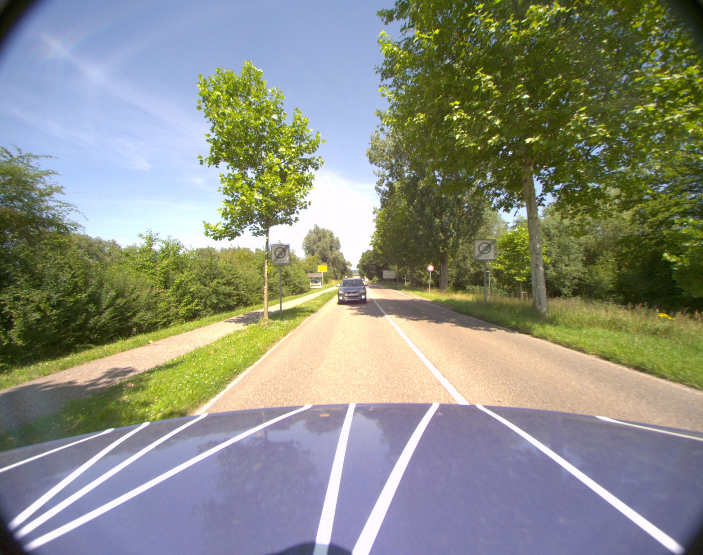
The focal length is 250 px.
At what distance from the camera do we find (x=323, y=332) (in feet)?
26.0

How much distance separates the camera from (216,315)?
13425mm

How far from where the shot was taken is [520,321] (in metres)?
7.81

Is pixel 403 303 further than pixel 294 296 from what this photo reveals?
No

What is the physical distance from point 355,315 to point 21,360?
9.48m

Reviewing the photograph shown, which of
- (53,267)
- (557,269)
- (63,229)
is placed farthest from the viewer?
(557,269)

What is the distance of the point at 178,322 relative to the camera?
11000 mm

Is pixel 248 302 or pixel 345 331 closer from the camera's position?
pixel 345 331

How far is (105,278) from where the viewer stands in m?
7.65

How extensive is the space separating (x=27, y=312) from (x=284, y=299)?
16.6 metres

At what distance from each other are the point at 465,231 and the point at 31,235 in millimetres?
30346

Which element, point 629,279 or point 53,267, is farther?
point 629,279

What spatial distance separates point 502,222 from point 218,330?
44864 millimetres

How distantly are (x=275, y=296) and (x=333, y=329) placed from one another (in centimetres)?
1510

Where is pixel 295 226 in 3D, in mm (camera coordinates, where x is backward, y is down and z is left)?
(-9052, -1949, 2107)

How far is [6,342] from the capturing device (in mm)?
5094

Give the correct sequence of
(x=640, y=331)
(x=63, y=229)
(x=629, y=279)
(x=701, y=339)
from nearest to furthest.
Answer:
(x=701, y=339) < (x=640, y=331) < (x=63, y=229) < (x=629, y=279)

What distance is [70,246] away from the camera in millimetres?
7499

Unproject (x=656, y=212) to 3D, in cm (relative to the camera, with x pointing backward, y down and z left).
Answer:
(-1446, -399, -1779)

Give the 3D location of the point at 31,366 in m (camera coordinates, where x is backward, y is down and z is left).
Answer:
(-5.87, 2.04, 7.63)

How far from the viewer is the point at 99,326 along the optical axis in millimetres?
7184

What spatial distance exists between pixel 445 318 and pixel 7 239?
13.9 meters

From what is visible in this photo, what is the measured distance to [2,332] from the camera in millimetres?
5426
